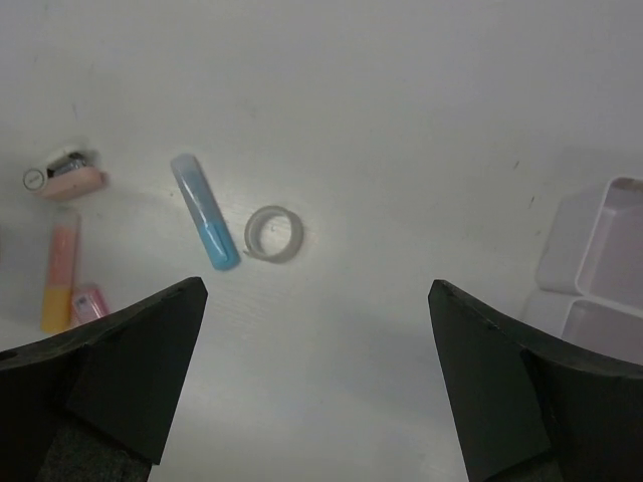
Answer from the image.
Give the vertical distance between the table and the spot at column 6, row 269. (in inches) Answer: Approximately 0.0in.
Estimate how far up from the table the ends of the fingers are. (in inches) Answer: Approximately 8.7in.
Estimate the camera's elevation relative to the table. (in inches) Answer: Approximately 14.6in.
